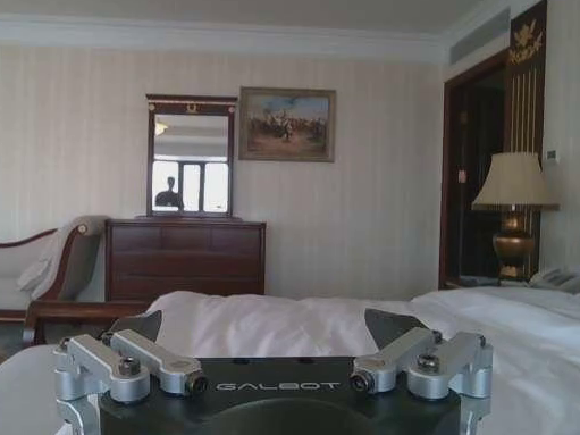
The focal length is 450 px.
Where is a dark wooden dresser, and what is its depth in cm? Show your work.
Pixel: (156, 256)
Opposite edges: (106, 261), (263, 261)
Apparent size = 263 - 106 = 157 px
True size: about 113.9 cm
Distance from the camera = focal length * true size / apparent size = 450 * 113.9 / 157 = 326.5 cm
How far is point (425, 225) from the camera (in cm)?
387.3
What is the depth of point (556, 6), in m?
2.576
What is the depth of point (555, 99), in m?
2.572
